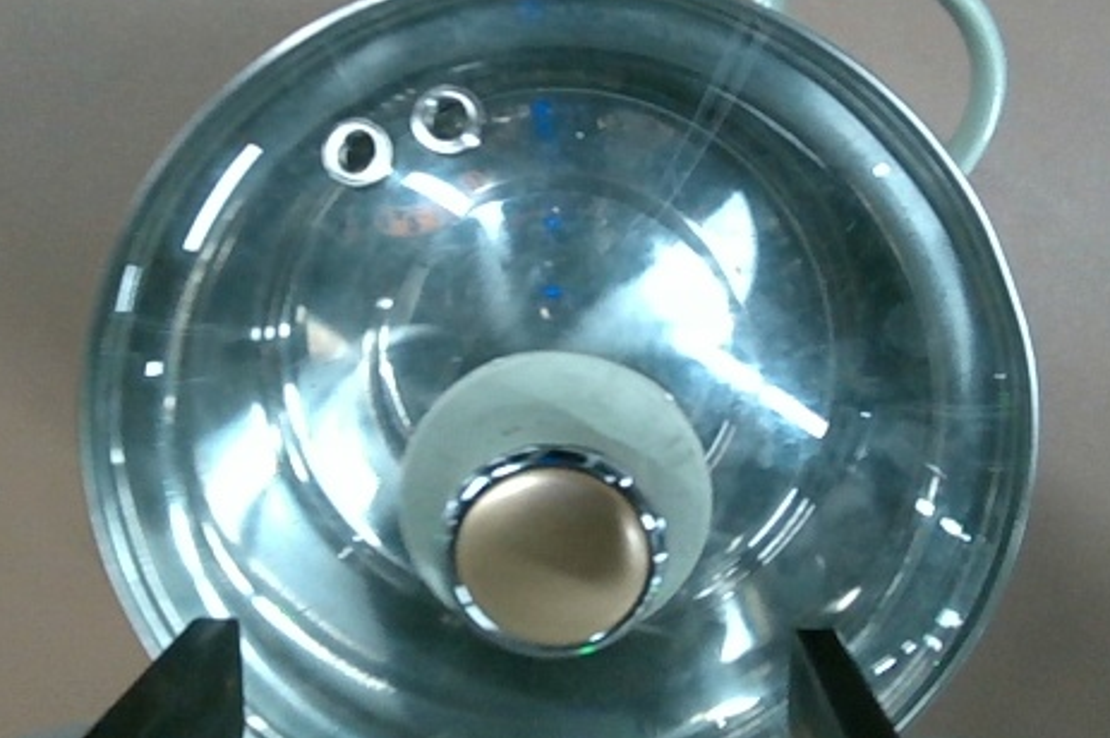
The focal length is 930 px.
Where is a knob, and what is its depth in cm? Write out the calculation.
Position in the image: (559, 549)
Opposite edges: (454, 557), (650, 557)
Apparent span = 650 - 454 = 196 px
Real span ≈ 3.7 cm
Depth = focal length · real span / apparent span = 930 · 3.7 / 196 = 17.6 cm
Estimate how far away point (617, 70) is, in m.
0.228
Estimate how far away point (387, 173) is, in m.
0.226
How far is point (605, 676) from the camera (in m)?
0.251
